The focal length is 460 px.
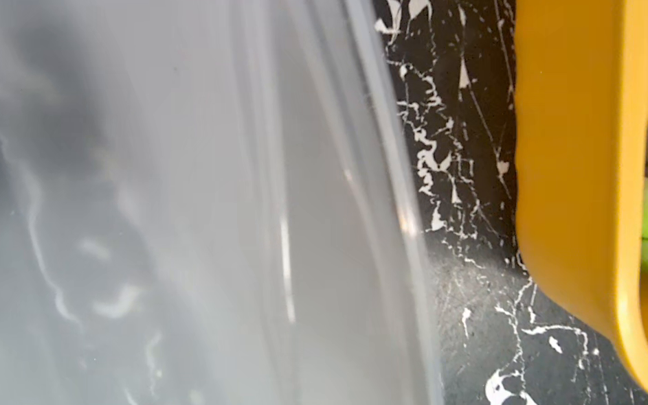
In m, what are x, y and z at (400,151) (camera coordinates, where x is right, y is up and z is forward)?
(0.030, 0.019, 0.186)

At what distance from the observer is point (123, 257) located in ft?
0.53

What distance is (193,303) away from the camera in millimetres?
173

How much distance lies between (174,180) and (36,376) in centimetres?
8.3

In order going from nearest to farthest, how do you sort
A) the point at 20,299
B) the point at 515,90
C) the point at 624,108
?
the point at 624,108 < the point at 20,299 < the point at 515,90

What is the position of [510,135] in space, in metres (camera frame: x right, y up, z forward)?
(0.078, 0.026, 0.198)

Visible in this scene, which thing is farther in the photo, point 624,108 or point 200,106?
point 200,106

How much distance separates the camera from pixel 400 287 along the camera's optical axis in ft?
0.65

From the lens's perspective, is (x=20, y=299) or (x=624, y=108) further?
(x=20, y=299)

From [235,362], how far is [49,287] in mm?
72

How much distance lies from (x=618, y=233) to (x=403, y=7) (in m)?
0.10

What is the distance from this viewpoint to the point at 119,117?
155 mm

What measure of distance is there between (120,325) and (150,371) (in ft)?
0.07

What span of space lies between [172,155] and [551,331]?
0.19 metres

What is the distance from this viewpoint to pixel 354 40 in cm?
17.3

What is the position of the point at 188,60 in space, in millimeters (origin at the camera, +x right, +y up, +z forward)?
(-47, 46, 158)

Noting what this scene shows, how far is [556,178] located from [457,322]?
7.6 cm

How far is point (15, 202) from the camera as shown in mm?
150

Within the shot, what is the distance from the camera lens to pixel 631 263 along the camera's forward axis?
0.13 metres

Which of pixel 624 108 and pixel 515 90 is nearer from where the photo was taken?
pixel 624 108

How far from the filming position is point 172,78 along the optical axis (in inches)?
6.19

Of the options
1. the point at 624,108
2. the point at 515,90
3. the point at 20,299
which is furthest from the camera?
the point at 515,90

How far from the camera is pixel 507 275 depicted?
0.21 metres
